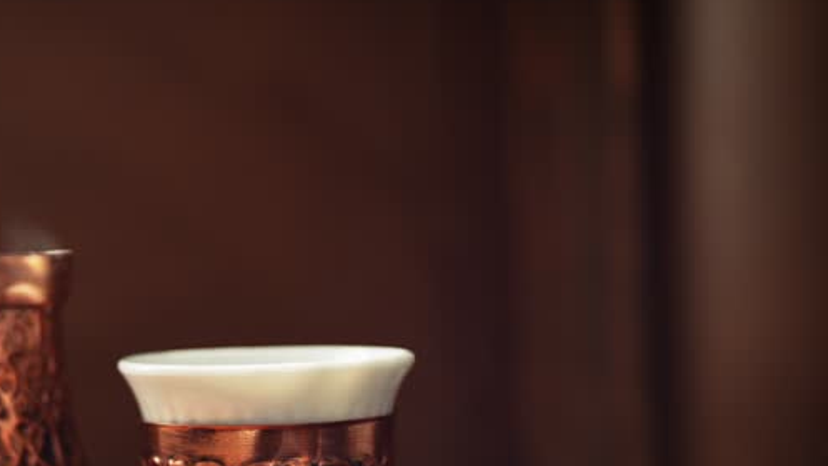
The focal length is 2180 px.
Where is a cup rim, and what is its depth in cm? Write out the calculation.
Location: (257, 361)
Edges: (117, 365), (414, 355)
Span in pixels = sqrt((414 - 117)**2 + (365 - 355)**2) = 297 px
Actual span ~ 7.3 cm
Depth = focal length * actual span / span in pixels = 2180 * 7.3 / 297 = 53.6 cm
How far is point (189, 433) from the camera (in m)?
0.49
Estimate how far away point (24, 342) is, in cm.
53.4
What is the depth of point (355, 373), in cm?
48.5
